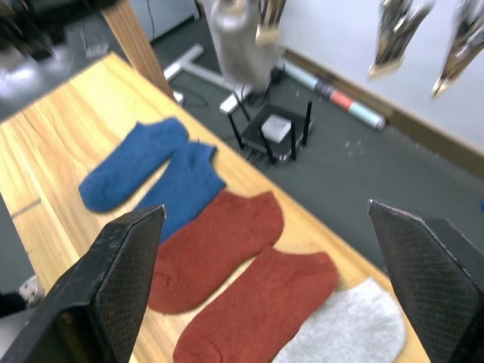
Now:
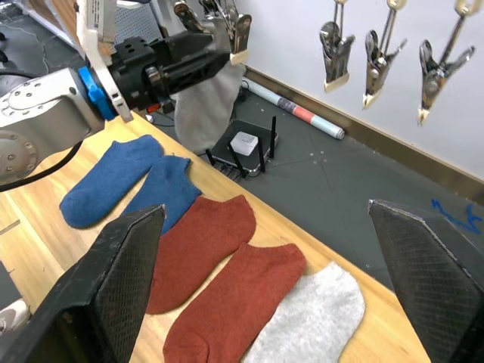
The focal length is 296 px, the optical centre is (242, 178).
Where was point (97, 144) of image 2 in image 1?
[120, 124]
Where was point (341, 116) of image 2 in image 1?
[382, 105]
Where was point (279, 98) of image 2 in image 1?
[316, 83]
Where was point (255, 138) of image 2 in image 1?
[288, 123]
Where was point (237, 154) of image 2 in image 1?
[268, 140]
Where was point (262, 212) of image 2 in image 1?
[291, 212]
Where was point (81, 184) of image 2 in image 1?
[101, 167]
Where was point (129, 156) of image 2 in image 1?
[152, 140]
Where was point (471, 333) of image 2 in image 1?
on the gripper
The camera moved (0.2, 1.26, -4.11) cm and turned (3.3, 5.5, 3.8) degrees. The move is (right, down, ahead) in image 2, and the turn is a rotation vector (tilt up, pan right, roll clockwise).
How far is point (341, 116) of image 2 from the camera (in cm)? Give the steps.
Match in image 1: (382, 105)
Lens distortion: small
With the camera's turn undone = (382, 105) rotated by (-3.3, -5.5, -3.8) degrees = (343, 118)
Parallax in x = 343 - 341 = 2 px, too small to triangulate
Depth: about 118.5 cm
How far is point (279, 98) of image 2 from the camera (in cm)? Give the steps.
Match in image 1: (316, 83)
Lens distortion: small
With the camera's turn undone = (316, 83) rotated by (-3.3, -5.5, -3.8) degrees = (280, 99)
Parallax in x = 280 - 279 = 1 px, too small to triangulate
Depth: about 132.9 cm
